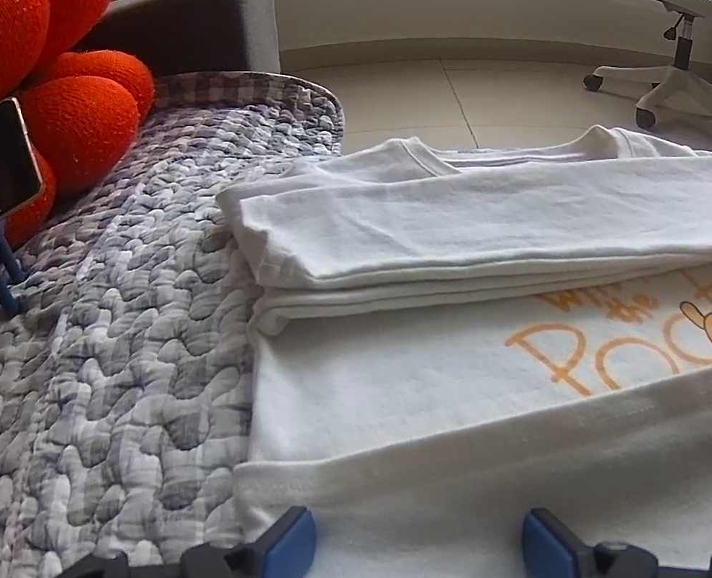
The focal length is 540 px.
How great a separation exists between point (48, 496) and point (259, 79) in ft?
1.707

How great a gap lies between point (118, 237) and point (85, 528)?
0.651ft

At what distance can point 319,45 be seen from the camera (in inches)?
78.22

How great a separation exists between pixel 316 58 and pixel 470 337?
6.693 ft

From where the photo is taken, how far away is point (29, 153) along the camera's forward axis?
0.295 meters

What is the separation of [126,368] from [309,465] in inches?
4.65

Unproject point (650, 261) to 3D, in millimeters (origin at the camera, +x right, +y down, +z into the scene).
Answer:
(139, -18, 231)

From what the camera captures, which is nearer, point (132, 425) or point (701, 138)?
point (132, 425)

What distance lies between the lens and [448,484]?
6.15 inches

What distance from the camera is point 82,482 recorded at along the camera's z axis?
0.613ft

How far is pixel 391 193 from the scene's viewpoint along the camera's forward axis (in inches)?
11.36

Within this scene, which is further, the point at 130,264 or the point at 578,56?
the point at 578,56

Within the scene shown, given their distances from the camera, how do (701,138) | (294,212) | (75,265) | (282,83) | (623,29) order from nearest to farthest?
(294,212) < (75,265) < (282,83) < (701,138) < (623,29)

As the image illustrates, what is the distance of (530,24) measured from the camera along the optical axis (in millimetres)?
1902

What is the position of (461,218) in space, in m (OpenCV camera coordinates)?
(0.054, -0.038, 0.276)

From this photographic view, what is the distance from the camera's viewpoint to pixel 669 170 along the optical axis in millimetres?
305

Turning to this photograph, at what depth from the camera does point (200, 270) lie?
278 millimetres

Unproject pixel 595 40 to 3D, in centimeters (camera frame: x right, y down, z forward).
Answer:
(93.0, -107.7, 190.8)

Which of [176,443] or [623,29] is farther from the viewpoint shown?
[623,29]

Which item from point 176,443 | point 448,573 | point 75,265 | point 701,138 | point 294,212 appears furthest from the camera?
point 701,138

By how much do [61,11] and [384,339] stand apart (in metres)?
0.402

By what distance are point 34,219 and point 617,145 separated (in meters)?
0.433

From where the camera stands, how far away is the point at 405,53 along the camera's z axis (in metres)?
1.992
